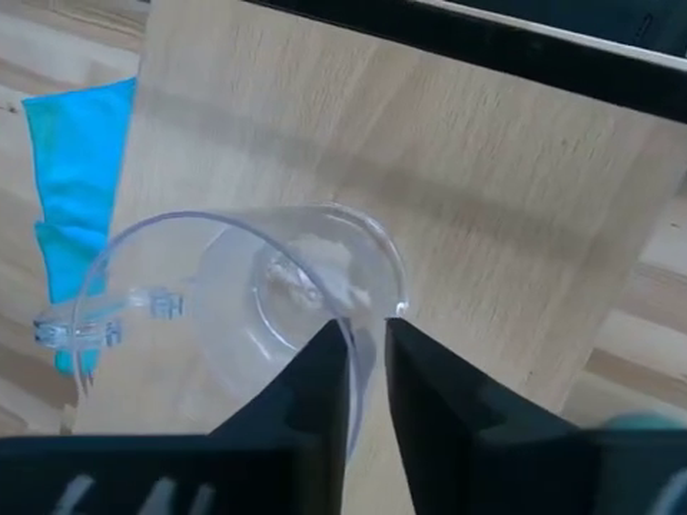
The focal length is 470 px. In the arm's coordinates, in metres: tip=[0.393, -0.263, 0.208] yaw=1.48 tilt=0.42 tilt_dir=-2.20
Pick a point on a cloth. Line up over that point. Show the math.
Cloth: pixel (79, 119)
Where the gripper would land: (419, 286)
Offset right in the image ≈ -0.298 m
Offset up in the image ≈ 0.089 m
Image right, in the arm's axes = (cos(yaw), sin(yaw)) = (cos(1.48), sin(1.48)) = (0.091, 0.996)
Image up, in the arm's axes = (-sin(yaw), cos(yaw)) = (-0.996, 0.091)
Move = offset right × image right + offset up × image up = -0.298 × (0.091, 0.996) + 0.089 × (-0.996, 0.091) = (-0.116, -0.289) m
Goal = tip + move = (0.393, -0.263) + (-0.116, -0.289) = (0.277, -0.552) m
Length of the move = √((-0.116)² + (-0.289)²) = 0.311 m
Lined up before moving (within 0.02 m)? 0.311 ≥ 0.02, so no
